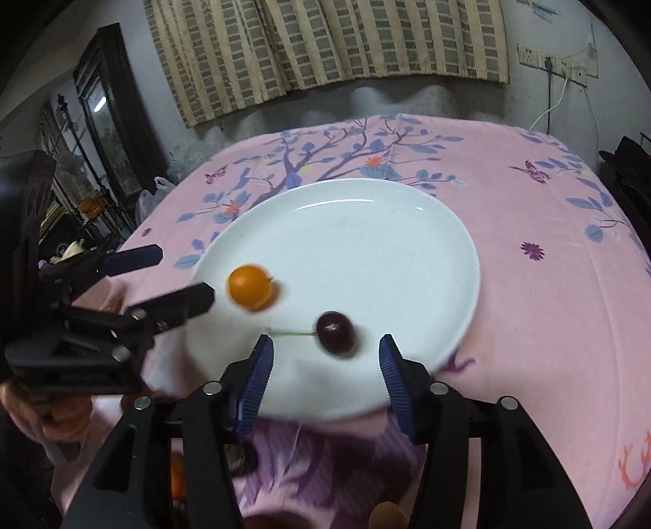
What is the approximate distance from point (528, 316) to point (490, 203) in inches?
6.03

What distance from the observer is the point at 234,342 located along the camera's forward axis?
0.19 metres

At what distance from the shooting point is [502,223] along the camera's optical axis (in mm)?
215

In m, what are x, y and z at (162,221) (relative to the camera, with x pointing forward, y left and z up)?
(0.408, 0.324, 0.108)

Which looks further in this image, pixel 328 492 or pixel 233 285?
pixel 233 285

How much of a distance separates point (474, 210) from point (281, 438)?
11.20 inches

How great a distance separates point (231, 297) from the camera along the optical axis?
0.20m

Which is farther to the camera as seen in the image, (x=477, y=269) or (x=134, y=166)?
(x=134, y=166)

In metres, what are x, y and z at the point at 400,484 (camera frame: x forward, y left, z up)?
(0.104, -0.043, -0.122)

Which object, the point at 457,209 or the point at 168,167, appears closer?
the point at 457,209

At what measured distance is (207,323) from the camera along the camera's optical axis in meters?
0.20

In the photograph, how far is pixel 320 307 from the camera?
0.662ft

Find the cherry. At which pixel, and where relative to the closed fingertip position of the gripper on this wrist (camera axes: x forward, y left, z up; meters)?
(335,333), offset (0.021, -0.004, 0.002)

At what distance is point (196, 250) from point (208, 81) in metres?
1.00

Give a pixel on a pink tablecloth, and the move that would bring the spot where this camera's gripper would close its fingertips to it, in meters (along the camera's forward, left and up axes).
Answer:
(529, 228), offset (0.070, -0.215, 0.088)

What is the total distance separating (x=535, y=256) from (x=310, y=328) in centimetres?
22.0

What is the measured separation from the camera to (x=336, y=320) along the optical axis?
152 mm

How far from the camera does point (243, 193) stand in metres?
0.38

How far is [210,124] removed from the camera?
102.0 centimetres

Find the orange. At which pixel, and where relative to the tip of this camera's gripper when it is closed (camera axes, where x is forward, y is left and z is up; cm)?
(249, 287), offset (6.4, 6.3, 2.8)
